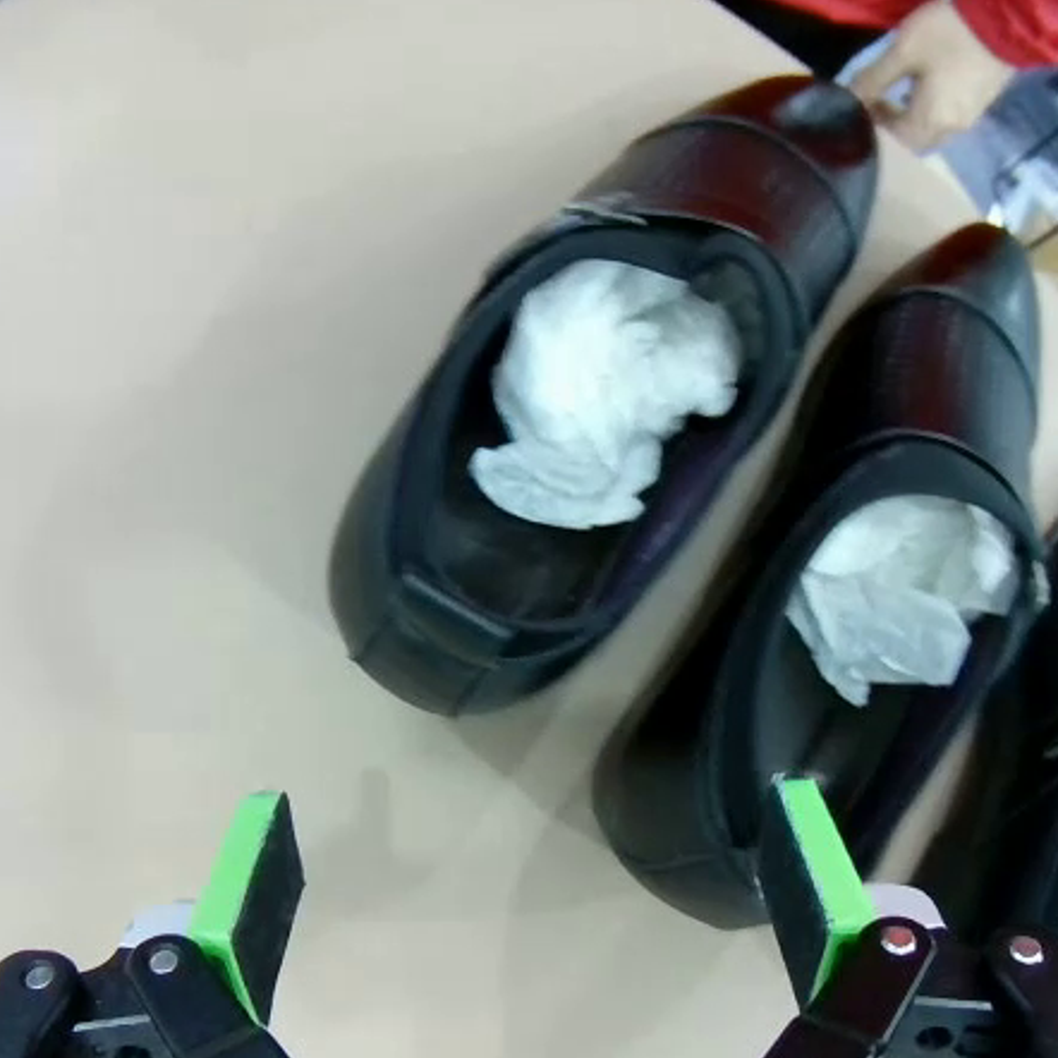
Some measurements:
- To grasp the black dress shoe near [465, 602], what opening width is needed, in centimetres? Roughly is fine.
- around 7 centimeters
